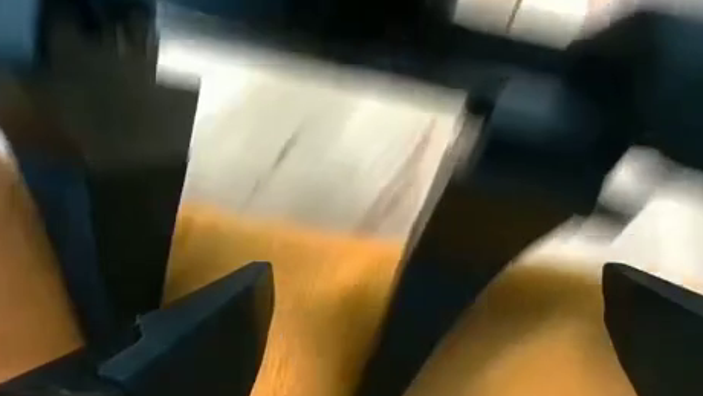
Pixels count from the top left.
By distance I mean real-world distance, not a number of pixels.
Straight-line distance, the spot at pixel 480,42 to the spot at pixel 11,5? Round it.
Approximately 8 centimetres.
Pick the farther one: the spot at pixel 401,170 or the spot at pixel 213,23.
The spot at pixel 401,170.
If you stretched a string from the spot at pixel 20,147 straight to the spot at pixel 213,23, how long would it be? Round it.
Approximately 5 centimetres.
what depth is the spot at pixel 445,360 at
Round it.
Approximately 14 centimetres.
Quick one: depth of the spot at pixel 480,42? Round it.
Approximately 8 centimetres.
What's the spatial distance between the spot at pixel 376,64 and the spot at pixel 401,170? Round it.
Approximately 10 centimetres.
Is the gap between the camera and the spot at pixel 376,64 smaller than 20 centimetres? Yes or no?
Yes.
